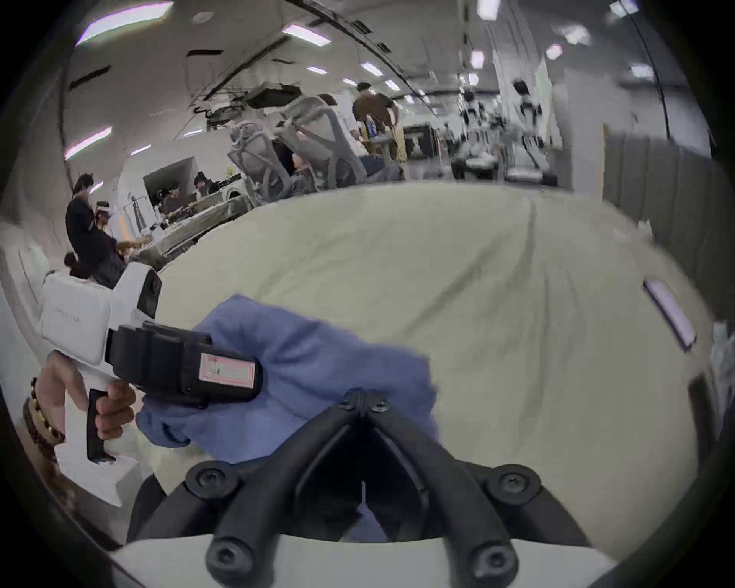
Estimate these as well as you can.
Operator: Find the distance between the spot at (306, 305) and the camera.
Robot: around 294 mm
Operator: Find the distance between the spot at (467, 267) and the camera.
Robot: around 302 mm
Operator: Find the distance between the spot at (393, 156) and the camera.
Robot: around 1389 mm
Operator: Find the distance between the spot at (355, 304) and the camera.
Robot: around 278 mm
